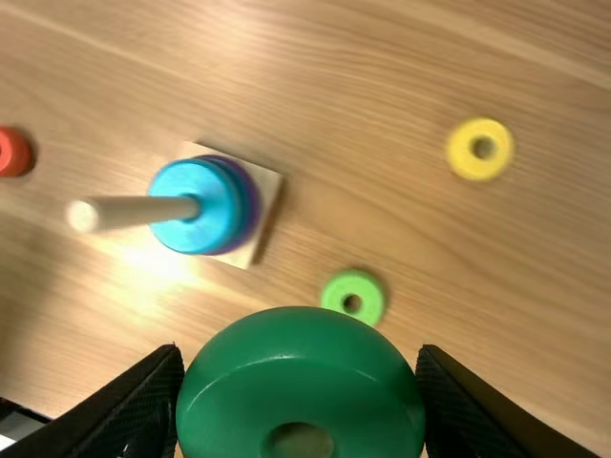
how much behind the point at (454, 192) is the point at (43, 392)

0.047 m

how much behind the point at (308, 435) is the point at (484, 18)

0.205 m

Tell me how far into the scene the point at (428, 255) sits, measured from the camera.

0.312 m

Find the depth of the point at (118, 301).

0.336 m

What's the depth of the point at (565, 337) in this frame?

0.311 m

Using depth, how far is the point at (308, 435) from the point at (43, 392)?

0.381 m

